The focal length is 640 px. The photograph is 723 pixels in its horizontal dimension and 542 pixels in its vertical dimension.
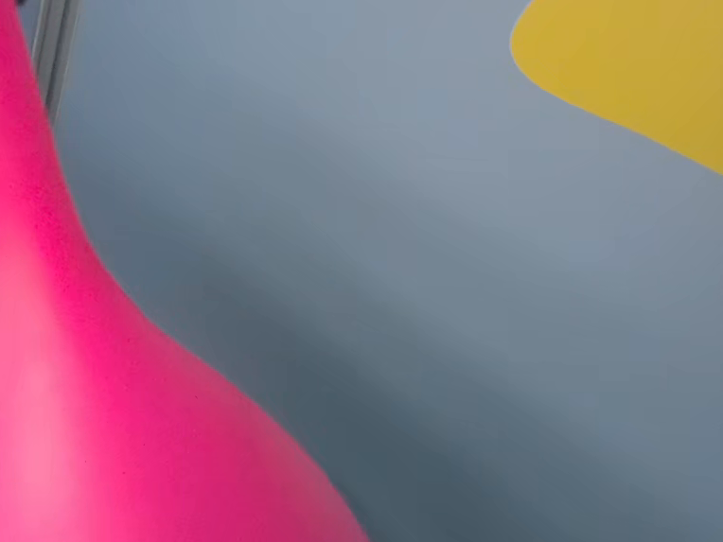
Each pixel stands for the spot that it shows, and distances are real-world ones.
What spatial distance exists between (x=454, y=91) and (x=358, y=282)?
157 millimetres

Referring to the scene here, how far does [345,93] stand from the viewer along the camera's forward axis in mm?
542

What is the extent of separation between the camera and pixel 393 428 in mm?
572

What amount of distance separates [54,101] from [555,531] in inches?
26.12

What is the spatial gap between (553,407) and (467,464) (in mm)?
80

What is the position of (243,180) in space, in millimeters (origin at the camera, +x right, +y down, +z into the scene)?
(-113, -82, 605)

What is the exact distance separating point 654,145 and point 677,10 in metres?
0.070

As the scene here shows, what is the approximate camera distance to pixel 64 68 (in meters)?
0.716

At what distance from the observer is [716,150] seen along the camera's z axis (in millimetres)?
441

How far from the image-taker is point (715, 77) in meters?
0.436

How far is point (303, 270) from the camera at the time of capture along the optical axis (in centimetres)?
59.0

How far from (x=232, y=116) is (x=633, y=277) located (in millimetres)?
339

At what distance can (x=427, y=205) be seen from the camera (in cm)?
52.5

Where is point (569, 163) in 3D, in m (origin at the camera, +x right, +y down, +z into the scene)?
(0.122, -0.065, 0.477)

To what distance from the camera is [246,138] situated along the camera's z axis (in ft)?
1.955

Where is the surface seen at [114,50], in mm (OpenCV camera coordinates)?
(-271, -234, 670)

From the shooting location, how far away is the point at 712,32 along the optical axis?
0.432 metres

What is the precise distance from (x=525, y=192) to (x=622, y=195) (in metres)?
0.054
